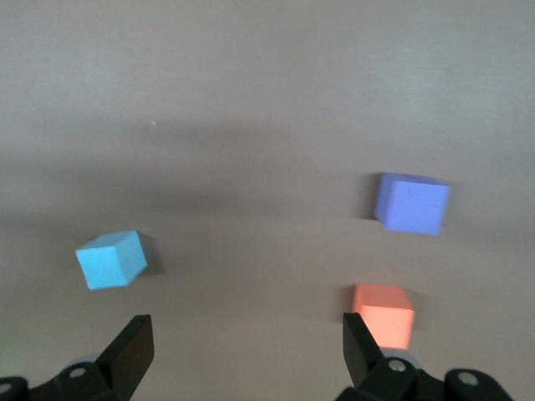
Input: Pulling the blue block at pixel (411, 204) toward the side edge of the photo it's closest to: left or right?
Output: right
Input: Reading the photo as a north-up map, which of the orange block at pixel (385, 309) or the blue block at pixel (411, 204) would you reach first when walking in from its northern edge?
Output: the blue block
